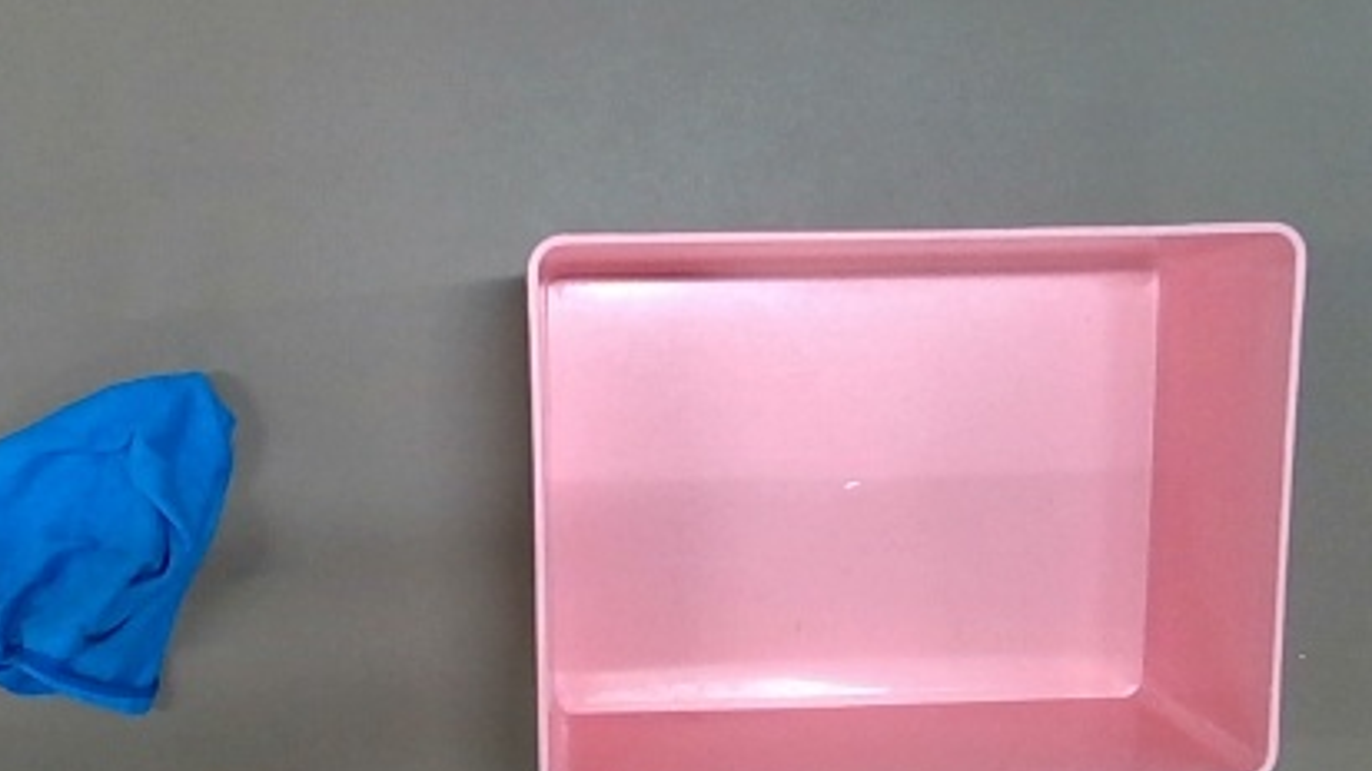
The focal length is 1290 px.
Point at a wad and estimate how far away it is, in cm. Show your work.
Pixel: (91, 540)
Opposite edges: (20, 691), (133, 379)
Apparent size = √((133 - 20)² + (691 - 379)²) = 332 px
Actual size ≈ 15.1 cm
Distance = focal length · actual size / apparent size = 1290 · 15.1 / 332 = 58.7 cm
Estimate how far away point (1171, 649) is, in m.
0.62
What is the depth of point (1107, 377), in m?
0.62
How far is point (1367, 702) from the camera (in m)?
0.65
